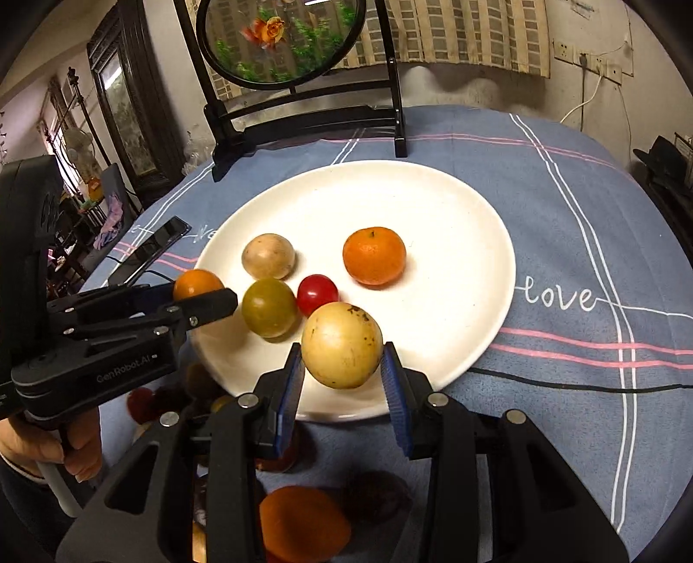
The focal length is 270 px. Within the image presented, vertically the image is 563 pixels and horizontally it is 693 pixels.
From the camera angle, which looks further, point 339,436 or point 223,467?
point 339,436

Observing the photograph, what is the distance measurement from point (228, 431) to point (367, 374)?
0.058 m

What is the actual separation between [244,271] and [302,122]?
1.051 ft

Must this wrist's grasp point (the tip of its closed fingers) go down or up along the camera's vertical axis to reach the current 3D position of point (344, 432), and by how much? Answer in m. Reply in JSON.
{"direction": "down", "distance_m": 0.050}

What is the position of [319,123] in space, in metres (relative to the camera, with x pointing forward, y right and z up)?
(0.398, -0.041, 0.273)

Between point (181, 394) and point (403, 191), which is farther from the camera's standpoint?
point (403, 191)

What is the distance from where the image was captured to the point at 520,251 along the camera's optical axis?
0.186m

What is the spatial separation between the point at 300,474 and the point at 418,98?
1111mm

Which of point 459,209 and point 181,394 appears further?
point 459,209

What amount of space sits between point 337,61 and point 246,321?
39.5 centimetres

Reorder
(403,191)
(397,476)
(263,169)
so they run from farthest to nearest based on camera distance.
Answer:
(263,169), (403,191), (397,476)

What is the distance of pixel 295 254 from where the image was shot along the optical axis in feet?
0.772

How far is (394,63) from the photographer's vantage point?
287mm

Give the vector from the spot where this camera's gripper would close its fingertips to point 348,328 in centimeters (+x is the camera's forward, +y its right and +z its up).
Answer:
(-3.0, 0.1, 1.9)

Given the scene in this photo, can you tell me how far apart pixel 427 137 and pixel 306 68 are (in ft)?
0.745

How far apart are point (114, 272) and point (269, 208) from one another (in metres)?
0.286

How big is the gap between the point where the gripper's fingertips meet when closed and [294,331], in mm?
63

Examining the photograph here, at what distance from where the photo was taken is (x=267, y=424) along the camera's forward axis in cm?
6.8

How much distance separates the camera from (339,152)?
1.270ft

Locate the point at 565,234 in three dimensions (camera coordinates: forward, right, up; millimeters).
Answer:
(181, 207, 45)

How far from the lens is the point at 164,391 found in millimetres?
148

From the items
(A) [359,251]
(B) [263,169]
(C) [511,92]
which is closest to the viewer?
(A) [359,251]

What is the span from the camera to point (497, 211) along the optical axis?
0.728 ft

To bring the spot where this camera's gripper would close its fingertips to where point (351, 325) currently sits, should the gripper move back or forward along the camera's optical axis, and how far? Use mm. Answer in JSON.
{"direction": "back", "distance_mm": 29}

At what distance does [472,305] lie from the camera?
0.519ft

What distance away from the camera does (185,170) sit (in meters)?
1.091

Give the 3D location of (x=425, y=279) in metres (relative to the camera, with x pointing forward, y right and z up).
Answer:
(0.187, 0.060, 0.002)
